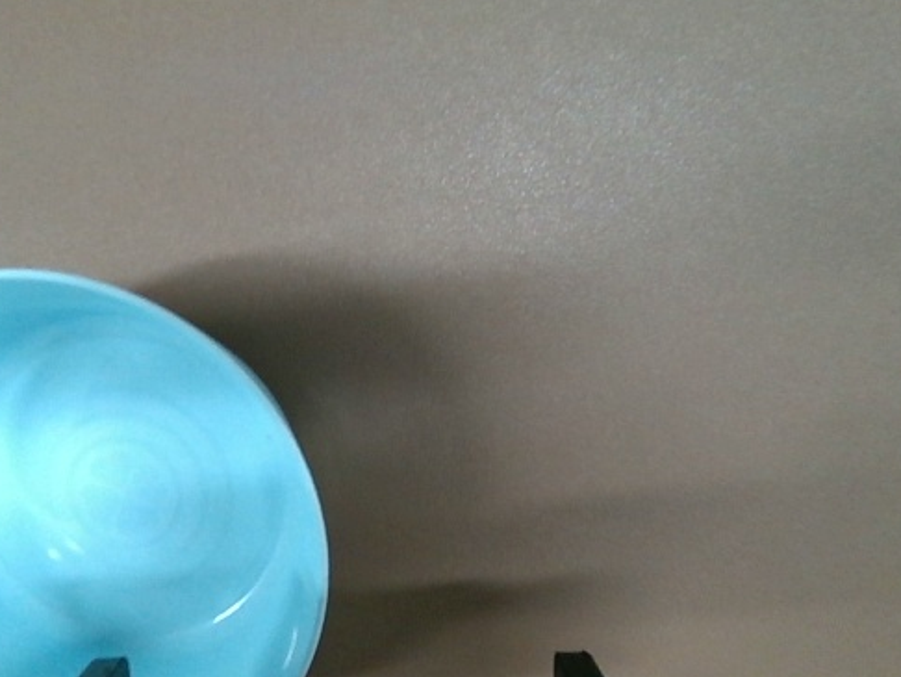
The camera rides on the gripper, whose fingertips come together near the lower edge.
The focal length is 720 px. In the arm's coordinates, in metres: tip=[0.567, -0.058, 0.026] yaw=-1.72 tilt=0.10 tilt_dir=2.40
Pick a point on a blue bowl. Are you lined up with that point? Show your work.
Blue bowl: at (47, 483)
Spot straight below the gripper: (358, 603)
Offset right in the image ~ -0.083 m
Offset up in the image ~ 0.035 m
Image right, in the arm's axes = (cos(yaw), sin(yaw)) = (cos(-1.72), sin(-1.72)) = (-0.149, -0.989)
Image up, in the arm's axes = (-sin(yaw), cos(yaw)) = (0.989, -0.149)
Move = offset right * image right + offset up * image up = -0.083 * (-0.149, -0.989) + 0.035 * (0.989, -0.149) = (0.047, 0.077) m
Goal = tip + move = (0.567, -0.058) + (0.047, 0.077) = (0.614, 0.019) m
Distance to move = sqrt(0.047**2 + 0.077**2) = 0.090 m
Lined up (within 0.02 m)? 0.090 >= 0.02, so no
